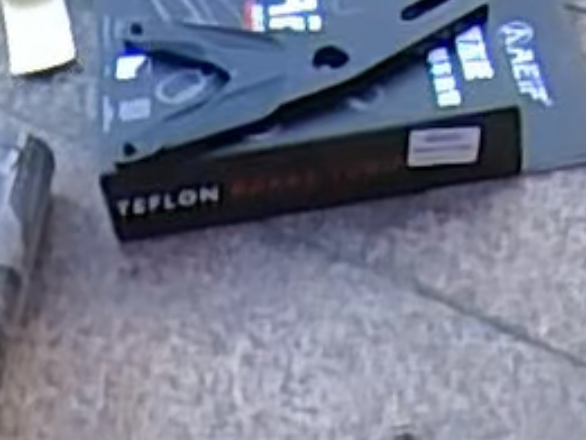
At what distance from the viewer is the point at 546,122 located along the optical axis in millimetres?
649

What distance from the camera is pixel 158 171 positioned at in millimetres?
611

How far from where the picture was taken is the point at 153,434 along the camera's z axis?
56.1 cm

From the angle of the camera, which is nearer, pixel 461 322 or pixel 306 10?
pixel 461 322

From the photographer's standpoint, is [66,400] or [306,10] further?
[306,10]

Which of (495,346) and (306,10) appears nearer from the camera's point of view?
(495,346)

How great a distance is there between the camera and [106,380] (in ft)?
1.919

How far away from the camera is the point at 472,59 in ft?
2.070

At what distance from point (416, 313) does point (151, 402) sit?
0.361 feet

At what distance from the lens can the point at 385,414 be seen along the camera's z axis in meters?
0.548

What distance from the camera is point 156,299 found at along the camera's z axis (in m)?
0.613

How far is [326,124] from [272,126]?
0.89 inches

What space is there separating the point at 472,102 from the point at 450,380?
12.5 cm

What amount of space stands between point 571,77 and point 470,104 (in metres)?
0.084

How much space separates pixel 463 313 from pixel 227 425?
104 millimetres

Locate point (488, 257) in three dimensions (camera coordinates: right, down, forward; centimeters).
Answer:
(8.1, 1.5, 60.2)

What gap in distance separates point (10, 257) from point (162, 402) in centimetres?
8.4

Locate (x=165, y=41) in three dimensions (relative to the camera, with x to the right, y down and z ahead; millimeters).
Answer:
(-56, -79, 655)

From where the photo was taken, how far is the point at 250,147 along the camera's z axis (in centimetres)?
61.2

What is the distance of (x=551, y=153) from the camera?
63.6 centimetres

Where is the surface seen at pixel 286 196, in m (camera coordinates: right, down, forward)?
(-0.003, -0.010, 0.630)
